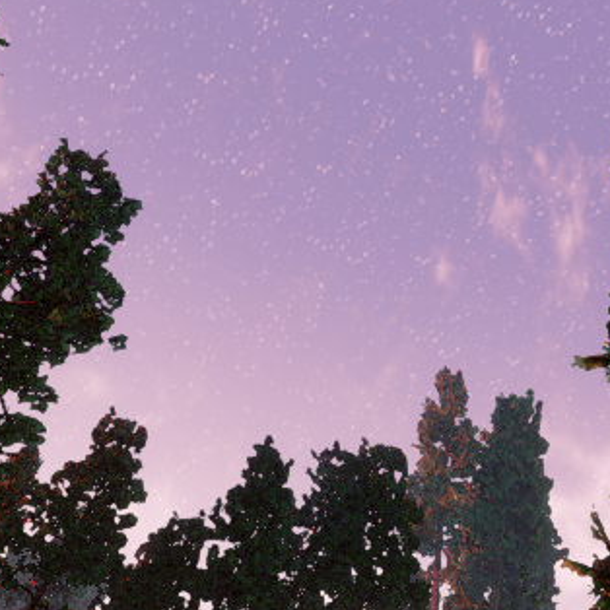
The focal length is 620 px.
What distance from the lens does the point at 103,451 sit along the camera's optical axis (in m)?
60.5

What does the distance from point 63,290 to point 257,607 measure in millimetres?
29567

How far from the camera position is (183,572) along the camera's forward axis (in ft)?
193

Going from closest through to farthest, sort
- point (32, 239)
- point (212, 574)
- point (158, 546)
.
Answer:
1. point (212, 574)
2. point (32, 239)
3. point (158, 546)

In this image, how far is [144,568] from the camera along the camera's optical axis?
59.5 metres

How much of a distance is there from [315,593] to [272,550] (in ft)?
20.3

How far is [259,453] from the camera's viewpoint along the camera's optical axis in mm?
62482

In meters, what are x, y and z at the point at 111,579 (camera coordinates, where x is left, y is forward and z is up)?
(15.64, 56.87, -23.13)

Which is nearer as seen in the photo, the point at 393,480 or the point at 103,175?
the point at 103,175

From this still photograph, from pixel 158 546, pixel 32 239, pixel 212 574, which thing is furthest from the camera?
pixel 158 546

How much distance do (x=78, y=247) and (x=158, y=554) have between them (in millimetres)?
28457

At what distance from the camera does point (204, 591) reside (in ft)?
170

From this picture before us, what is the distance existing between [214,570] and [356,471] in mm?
18927

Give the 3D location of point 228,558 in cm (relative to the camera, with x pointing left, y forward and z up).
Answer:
(572, 5300, -2054)

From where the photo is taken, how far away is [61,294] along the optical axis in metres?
52.3

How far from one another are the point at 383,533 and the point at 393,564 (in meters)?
2.97

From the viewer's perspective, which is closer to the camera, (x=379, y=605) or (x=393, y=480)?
(x=379, y=605)

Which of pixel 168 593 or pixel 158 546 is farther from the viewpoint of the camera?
pixel 158 546

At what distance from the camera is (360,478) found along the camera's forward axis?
64.9 meters

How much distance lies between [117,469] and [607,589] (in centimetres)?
4402

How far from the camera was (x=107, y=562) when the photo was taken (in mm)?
54439

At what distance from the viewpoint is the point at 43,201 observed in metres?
56.5

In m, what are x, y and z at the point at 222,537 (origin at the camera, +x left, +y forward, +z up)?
(6.69, 57.29, -20.31)
